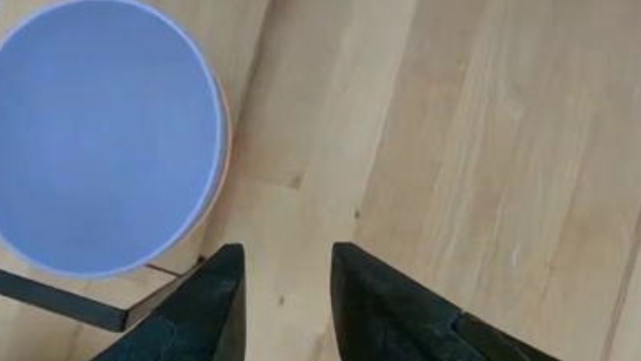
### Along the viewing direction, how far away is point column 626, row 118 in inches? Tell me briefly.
Close to 16.2 inches.

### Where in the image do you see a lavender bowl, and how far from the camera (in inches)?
column 97, row 132, 12.2 inches

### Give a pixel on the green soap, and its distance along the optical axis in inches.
The camera can't see the green soap from here.

